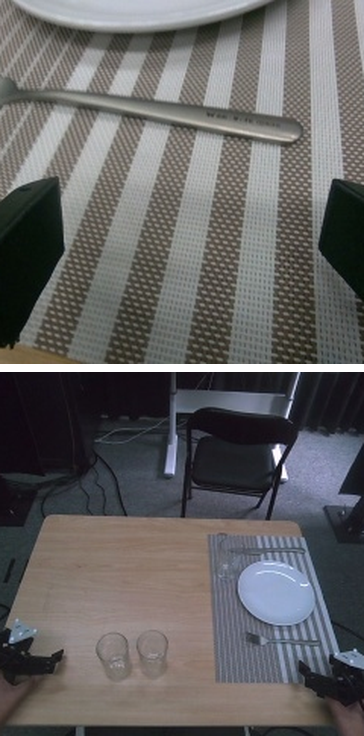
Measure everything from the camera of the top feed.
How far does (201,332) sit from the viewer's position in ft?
0.317

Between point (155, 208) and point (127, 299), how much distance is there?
0.108 ft

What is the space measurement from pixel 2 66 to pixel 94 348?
15.1 cm

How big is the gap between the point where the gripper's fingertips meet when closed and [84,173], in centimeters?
4.5

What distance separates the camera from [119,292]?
104 mm

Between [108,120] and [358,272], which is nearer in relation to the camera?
[358,272]

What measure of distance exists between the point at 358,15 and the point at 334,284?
145 mm

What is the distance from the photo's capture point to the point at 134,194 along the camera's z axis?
12.3cm

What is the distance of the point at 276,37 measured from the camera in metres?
0.170

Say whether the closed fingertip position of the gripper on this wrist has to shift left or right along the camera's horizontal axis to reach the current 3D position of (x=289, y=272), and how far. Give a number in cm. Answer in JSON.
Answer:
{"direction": "right", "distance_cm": 3.3}

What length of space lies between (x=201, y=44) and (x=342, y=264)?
0.419 feet

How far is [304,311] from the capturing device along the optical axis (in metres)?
0.099

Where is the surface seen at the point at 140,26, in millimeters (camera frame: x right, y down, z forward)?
(-20, -74, 155)

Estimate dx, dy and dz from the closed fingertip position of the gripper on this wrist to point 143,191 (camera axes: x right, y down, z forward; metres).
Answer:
(-0.015, -0.005, 0.011)

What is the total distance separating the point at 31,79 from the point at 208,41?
0.093 metres

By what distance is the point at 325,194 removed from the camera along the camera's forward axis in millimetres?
121

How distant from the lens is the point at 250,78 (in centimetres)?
15.5

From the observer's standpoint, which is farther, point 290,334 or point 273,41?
point 273,41

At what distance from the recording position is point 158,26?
15.5cm

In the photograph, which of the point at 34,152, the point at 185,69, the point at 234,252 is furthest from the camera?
the point at 185,69

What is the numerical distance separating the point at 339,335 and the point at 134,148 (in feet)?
0.311

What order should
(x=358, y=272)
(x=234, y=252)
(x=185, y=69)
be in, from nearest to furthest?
(x=358, y=272) → (x=234, y=252) → (x=185, y=69)

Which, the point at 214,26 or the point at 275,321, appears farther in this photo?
the point at 214,26

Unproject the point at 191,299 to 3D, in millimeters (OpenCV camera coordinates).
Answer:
(3, 36, 102)

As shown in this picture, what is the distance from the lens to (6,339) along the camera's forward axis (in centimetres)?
6.5

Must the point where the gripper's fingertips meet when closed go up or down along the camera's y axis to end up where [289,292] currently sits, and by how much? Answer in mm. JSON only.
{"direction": "down", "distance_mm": 25}

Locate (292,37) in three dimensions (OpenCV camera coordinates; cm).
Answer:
(5.5, -7.3, 17.0)
